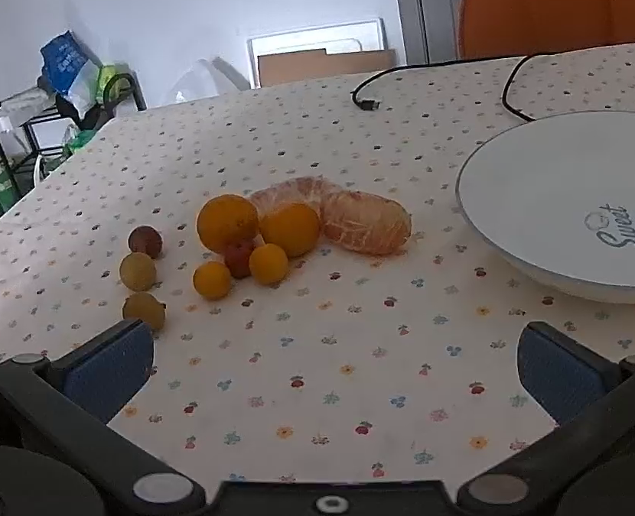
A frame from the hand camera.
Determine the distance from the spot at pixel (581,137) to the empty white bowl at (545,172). about 1.8 inches
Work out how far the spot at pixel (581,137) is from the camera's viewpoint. about 14.8 inches
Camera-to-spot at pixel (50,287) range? about 15.9 inches
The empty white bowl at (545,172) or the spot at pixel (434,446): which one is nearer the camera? the spot at pixel (434,446)
